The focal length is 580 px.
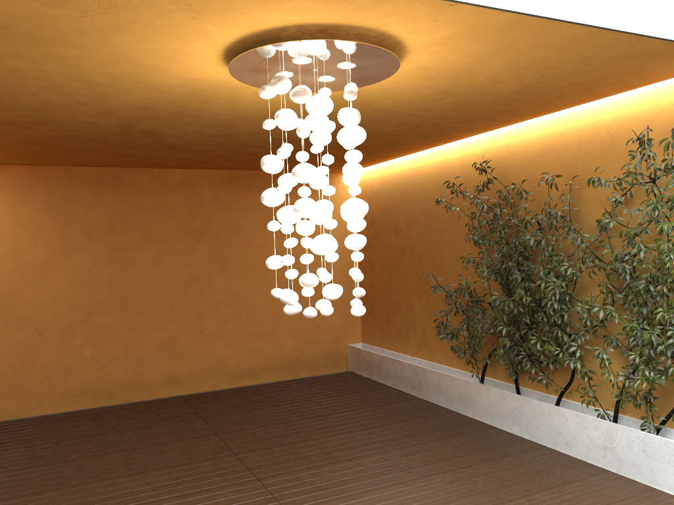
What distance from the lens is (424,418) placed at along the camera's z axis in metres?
6.24

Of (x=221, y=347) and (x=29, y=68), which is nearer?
(x=29, y=68)

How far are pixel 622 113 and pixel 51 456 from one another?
5909 mm

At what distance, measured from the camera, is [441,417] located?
6236 mm

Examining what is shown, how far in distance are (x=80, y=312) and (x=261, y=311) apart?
2.34 m

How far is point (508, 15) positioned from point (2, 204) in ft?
20.5

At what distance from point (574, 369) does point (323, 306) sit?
9.33 feet

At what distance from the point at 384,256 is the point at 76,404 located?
4398mm

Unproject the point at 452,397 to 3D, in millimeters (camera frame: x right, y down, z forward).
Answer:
(1286, 1615, 6496)

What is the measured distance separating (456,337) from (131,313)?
162 inches

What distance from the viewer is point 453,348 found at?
624 cm

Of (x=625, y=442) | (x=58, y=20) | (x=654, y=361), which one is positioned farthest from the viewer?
(x=625, y=442)

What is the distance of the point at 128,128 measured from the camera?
515 centimetres

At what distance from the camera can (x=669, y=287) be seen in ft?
14.5

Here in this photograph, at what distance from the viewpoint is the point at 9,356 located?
22.6 ft

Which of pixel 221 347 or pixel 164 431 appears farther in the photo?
pixel 221 347

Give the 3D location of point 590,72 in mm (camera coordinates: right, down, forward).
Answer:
(1717, -1223, 3950)

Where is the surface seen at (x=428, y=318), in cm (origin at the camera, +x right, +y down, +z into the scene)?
(115, 83, 729)

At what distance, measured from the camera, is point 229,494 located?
4.50 meters

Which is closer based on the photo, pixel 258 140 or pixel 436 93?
pixel 436 93

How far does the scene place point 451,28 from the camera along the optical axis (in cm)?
305

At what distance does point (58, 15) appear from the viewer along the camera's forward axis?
8.81ft

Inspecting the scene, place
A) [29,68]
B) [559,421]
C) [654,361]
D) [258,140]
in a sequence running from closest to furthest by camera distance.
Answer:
[29,68]
[654,361]
[559,421]
[258,140]
